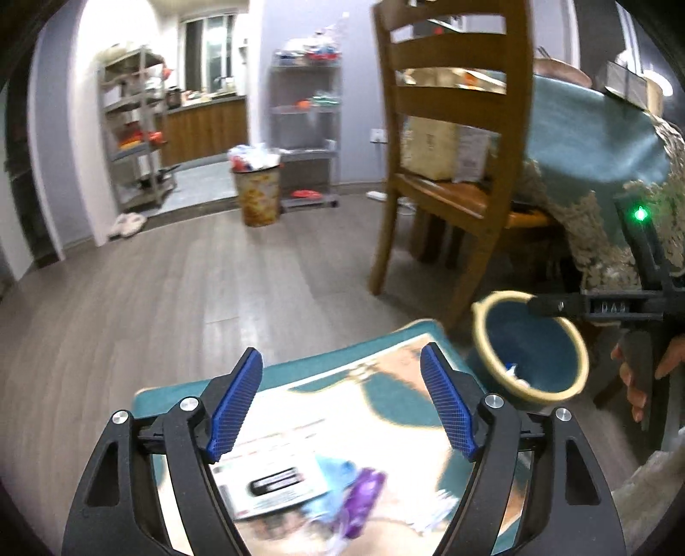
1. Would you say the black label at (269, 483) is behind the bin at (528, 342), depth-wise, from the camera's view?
No.
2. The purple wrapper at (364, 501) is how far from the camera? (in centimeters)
From where the picture was taken, the purple wrapper at (364, 501) is about 20.3 centimeters away.
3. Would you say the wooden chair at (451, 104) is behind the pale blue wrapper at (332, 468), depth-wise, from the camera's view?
Yes.
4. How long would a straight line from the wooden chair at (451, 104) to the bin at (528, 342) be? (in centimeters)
Between the wooden chair at (451, 104) and the bin at (528, 342), the distance is 53.3 centimeters.
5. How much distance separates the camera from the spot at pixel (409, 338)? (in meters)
From where the picture was taken, the spot at pixel (409, 338) is about 0.417 meters away.
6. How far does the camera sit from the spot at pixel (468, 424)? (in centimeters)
The spot at pixel (468, 424) has a depth from the camera of 6.9 centimeters.
